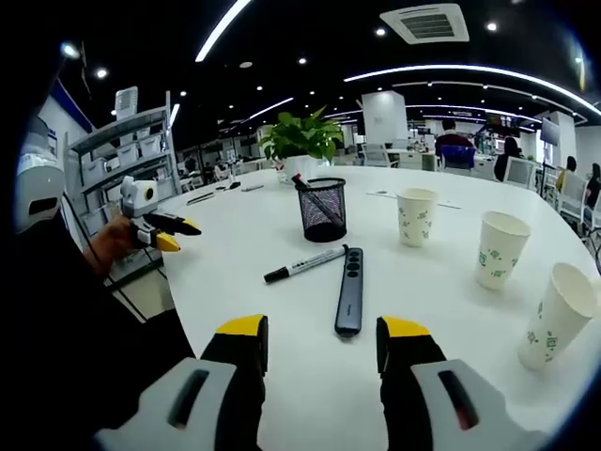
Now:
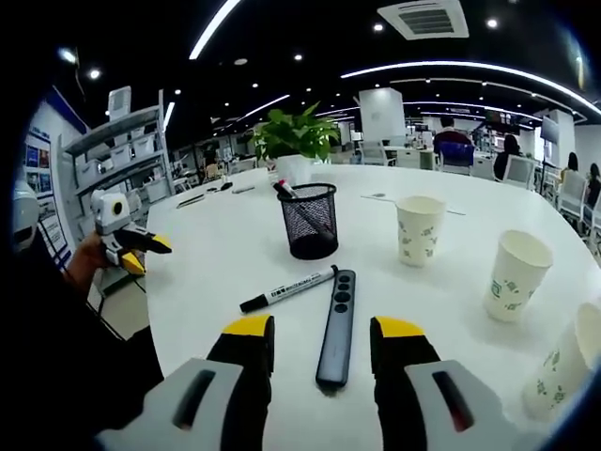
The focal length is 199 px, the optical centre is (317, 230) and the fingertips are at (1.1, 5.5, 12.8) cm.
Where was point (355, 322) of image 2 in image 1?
[365, 287]
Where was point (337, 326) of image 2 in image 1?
[350, 288]
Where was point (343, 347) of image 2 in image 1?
[356, 304]
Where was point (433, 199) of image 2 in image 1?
[430, 191]
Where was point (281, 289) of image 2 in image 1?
[300, 263]
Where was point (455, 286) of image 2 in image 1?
[449, 261]
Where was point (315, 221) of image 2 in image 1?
[327, 209]
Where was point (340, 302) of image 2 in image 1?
[351, 270]
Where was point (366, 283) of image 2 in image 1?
[373, 259]
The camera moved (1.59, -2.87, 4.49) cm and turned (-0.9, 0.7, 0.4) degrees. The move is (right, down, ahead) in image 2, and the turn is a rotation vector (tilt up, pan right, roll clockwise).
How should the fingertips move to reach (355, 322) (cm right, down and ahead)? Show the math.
In image 1: (365, 287)
Lens distortion: too large to triangulate
Depth ~ 18.4 cm
Right of the camera ~ 3.9 cm
Down from the camera ~ 9.4 cm
From the fingertips = (right, down, depth) - fingertips = (3.9, 9.4, 18.4) - (1.1, 5.5, 12.8) = (2.8, 3.9, 5.6) cm
Between the fingers? no
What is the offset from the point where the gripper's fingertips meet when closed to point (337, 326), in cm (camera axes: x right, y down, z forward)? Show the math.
In image 1: (350, 288)
Lens distortion: too large to triangulate
Depth ~ 16.7 cm
Right of the camera ~ 1.9 cm
Down from the camera ~ 8.9 cm
From the fingertips = (right, down, depth) - fingertips = (1.9, 8.9, 16.7) - (1.1, 5.5, 12.8) = (0.8, 3.4, 3.9) cm
Between the fingers? no
